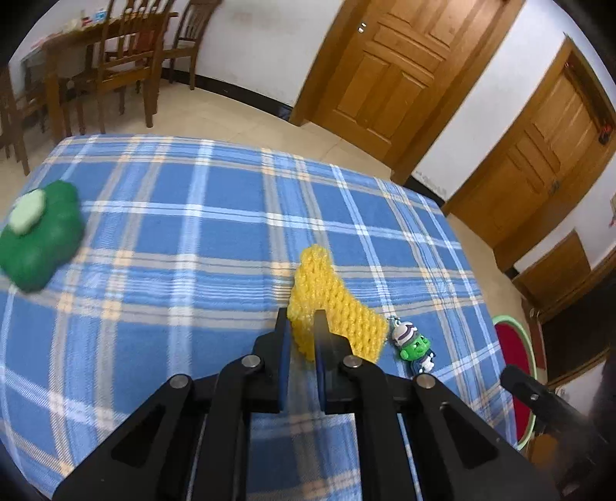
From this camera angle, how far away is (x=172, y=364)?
0.345ft

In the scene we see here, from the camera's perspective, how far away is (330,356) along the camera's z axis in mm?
81

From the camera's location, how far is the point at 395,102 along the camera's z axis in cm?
138.7

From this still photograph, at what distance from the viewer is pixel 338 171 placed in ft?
0.906

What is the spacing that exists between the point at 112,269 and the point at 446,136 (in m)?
1.736

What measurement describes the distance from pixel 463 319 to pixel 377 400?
0.710ft

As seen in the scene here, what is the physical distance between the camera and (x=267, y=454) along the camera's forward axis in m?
0.093

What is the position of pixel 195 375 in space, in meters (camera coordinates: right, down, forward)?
(-0.060, 0.065, 0.107)

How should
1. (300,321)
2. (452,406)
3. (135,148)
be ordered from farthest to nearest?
(135,148)
(300,321)
(452,406)

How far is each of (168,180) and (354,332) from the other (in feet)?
0.628

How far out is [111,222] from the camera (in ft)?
0.438

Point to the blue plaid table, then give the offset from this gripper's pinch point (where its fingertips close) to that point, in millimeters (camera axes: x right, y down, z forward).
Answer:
[193,239], offset (-79, -46, 24)

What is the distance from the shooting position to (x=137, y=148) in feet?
0.604

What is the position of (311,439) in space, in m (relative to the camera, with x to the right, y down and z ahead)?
(0.004, 0.106, 0.106)

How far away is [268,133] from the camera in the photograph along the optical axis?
139.6cm

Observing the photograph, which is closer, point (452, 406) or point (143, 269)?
point (452, 406)

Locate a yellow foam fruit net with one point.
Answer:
(330,305)

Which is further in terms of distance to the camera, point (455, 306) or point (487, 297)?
point (487, 297)

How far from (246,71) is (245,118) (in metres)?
0.461
